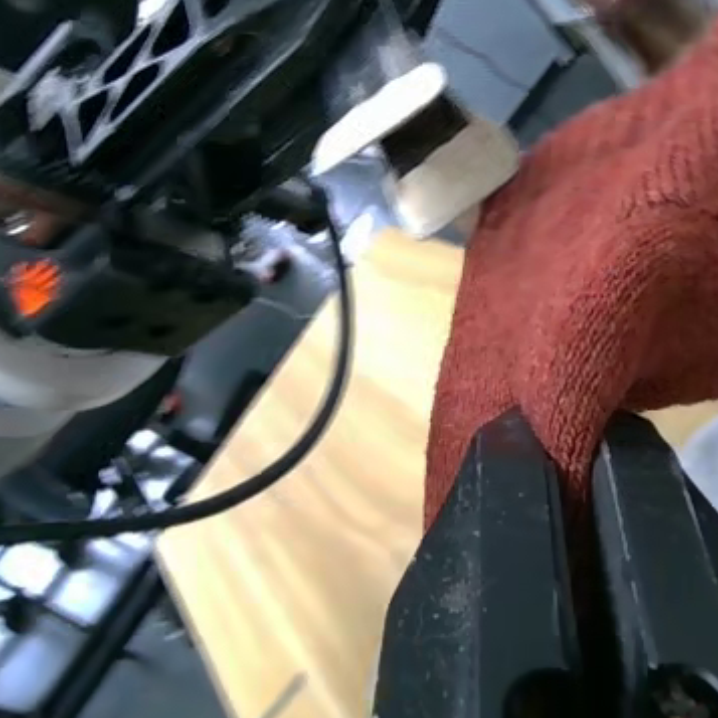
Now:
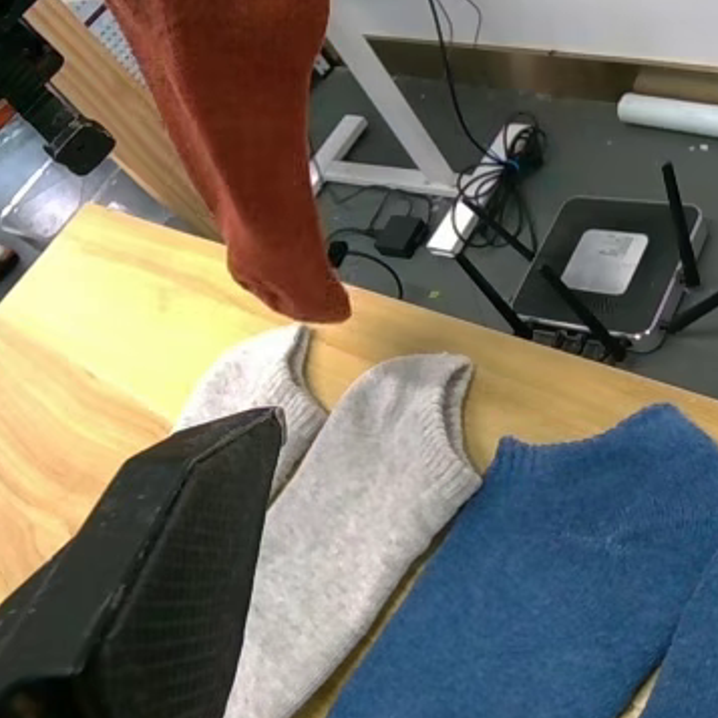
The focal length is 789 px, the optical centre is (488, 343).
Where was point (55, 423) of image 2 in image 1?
[374, 449]
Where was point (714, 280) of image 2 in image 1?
out of view
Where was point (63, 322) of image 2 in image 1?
[372, 346]
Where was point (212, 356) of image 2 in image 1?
hidden
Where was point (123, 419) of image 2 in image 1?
hidden
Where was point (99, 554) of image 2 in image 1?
on the gripper
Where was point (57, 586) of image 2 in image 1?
on the gripper
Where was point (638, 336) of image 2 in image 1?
out of view
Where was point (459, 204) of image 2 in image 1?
out of view
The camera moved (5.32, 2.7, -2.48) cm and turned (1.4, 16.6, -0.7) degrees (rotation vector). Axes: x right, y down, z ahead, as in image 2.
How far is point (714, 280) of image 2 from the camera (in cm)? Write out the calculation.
In image 1: out of view, so can't triangulate
Depth by eye ≈ 110.0 cm
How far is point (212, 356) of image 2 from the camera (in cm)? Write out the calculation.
In image 1: hidden, so can't triangulate
Depth by eye ≈ 42.9 cm
